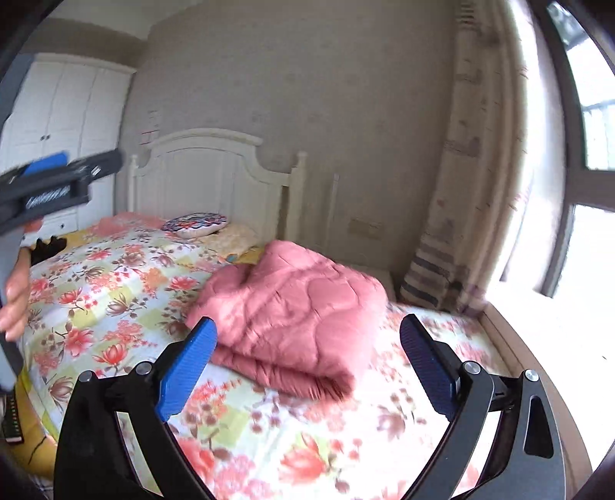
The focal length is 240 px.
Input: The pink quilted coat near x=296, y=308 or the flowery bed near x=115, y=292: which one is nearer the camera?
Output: The pink quilted coat.
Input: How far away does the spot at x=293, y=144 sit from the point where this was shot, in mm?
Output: About 1188 mm.
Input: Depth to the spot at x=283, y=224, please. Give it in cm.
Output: About 128.8 cm.
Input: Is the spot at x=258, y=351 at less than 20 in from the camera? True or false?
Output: True.
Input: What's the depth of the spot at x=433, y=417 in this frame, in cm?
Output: About 23.1 cm.
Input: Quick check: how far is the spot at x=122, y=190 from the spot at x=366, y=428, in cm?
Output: About 234.2 cm.
